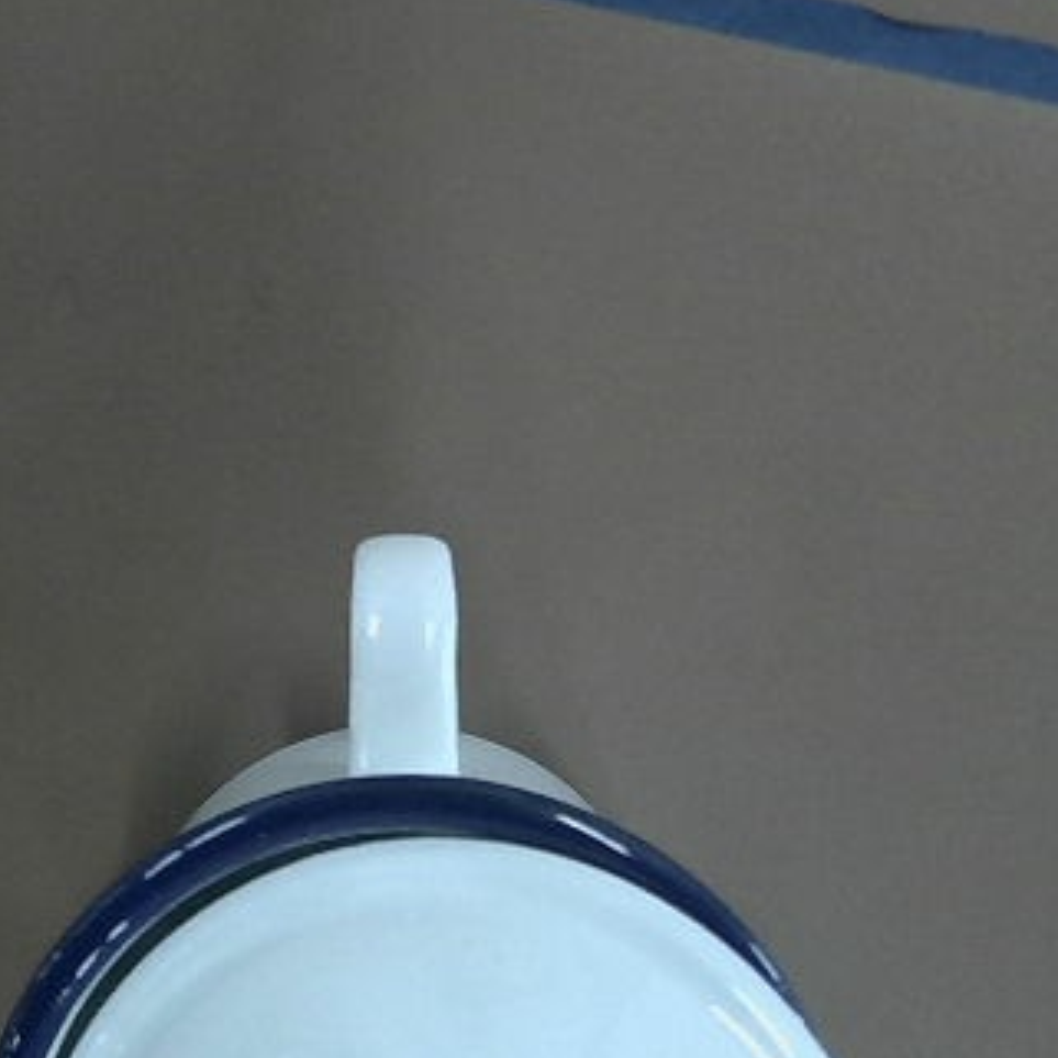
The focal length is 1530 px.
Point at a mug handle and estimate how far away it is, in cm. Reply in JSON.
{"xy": [407, 706], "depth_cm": 20.6}
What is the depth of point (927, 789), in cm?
28.2
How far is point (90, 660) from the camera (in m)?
0.282
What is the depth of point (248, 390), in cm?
27.7
